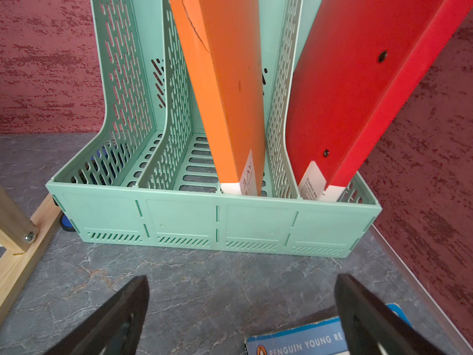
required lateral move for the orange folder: Left.
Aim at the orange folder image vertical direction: Up.
